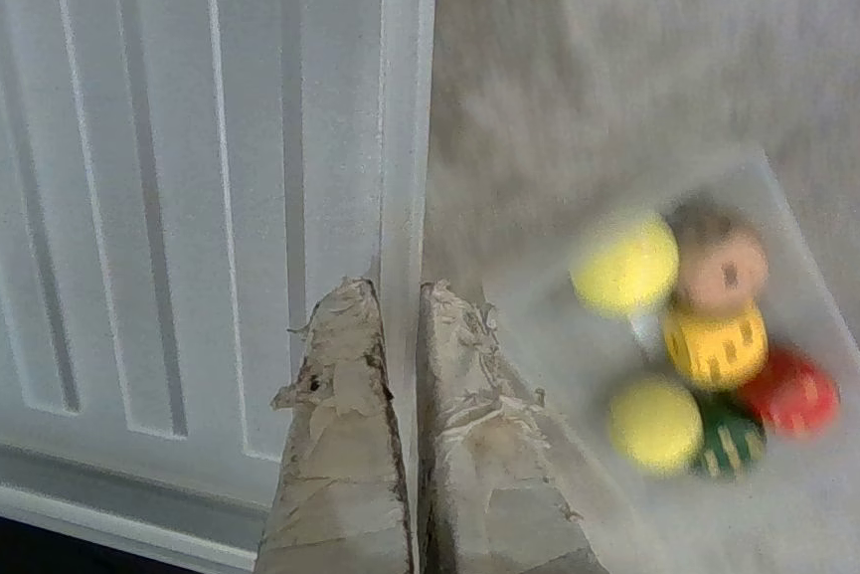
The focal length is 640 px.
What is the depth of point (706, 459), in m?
0.488
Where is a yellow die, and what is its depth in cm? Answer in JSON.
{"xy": [717, 346], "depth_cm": 42.3}
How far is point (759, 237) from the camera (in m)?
0.427
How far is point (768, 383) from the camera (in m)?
0.458
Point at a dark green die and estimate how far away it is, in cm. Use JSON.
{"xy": [734, 443], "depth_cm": 47.2}
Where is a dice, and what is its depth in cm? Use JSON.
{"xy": [787, 396], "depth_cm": 45.3}
